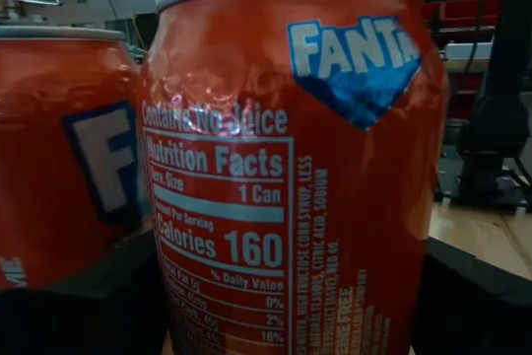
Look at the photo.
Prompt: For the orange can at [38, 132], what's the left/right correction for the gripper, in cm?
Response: Close to 7.7 cm left.

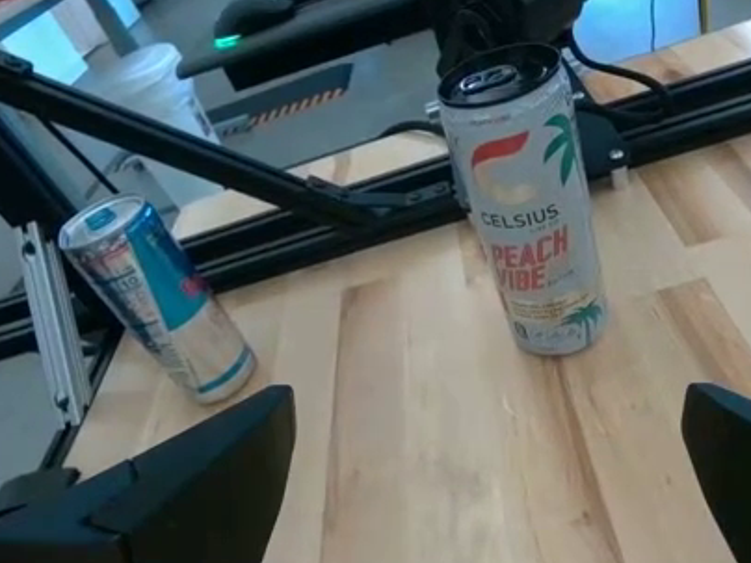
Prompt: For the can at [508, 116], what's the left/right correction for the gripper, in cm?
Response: Close to 1.7 cm right.

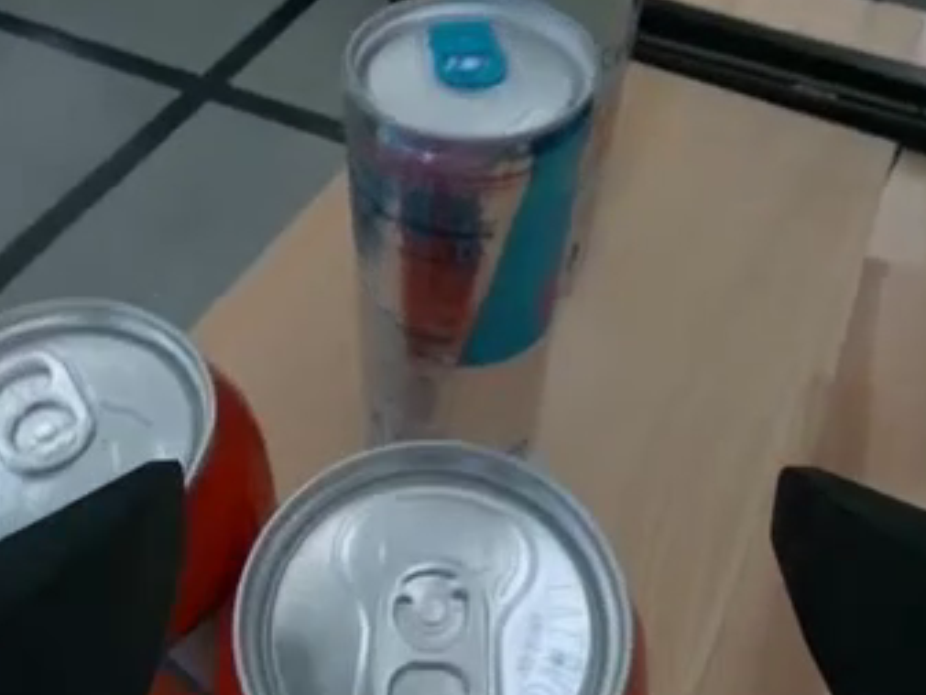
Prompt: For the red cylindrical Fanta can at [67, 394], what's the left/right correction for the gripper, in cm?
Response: Close to 7.2 cm left.

